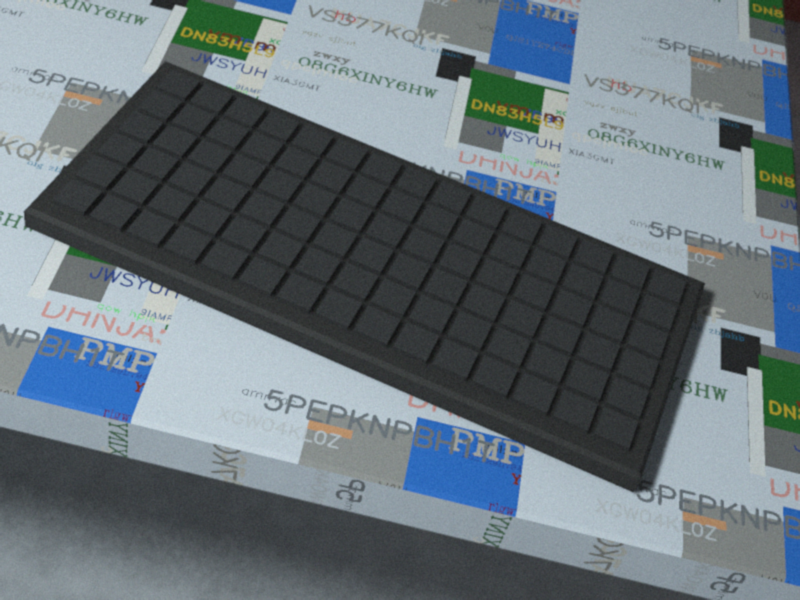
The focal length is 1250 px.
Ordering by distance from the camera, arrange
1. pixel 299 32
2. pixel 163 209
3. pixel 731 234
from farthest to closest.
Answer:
pixel 299 32
pixel 731 234
pixel 163 209

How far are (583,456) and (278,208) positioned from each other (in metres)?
0.185

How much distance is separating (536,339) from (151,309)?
0.574ft

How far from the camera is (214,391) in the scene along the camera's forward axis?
538mm

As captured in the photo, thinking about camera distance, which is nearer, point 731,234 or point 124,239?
point 124,239

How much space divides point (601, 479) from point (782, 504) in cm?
8.3

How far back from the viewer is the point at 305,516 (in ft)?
5.056

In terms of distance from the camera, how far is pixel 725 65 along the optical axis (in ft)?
2.500

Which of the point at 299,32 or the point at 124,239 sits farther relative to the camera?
the point at 299,32

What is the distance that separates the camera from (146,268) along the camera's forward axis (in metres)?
0.564

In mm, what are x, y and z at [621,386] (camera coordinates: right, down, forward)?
(99, 39, 557)

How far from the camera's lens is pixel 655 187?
2.219ft

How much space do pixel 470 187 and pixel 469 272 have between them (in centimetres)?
6.2

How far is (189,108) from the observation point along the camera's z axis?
2.059 feet

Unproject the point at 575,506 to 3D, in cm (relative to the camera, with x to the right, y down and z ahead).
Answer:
(7.5, 8.8, 53.1)

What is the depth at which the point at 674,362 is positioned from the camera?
0.576 metres

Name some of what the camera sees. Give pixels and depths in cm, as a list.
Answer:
- keyboard (382, 268): 57.9 cm

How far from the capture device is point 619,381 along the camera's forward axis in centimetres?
55.9
